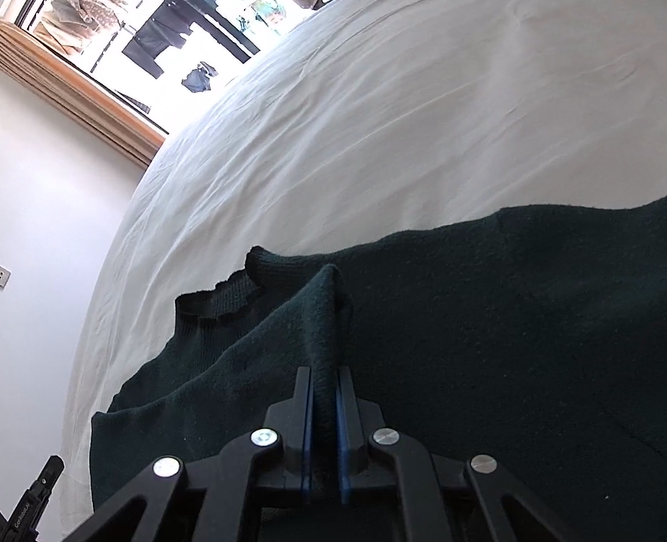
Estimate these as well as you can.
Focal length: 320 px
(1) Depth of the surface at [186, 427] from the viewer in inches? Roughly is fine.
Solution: I'd say 7 inches.
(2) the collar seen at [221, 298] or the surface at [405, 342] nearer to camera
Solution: The surface at [405, 342], it seems.
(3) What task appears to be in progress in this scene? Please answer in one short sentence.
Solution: A dark garment appears to be being folded on a bed.
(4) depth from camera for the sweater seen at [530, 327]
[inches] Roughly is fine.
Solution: It's about 4 inches away.
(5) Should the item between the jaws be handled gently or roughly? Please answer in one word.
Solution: Gently
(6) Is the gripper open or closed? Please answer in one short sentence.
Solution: The gripper is nearly closed, with its jaws pinching a fold of dark fabric.
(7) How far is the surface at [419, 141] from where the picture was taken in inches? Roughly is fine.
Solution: Somewhere near 9 inches.
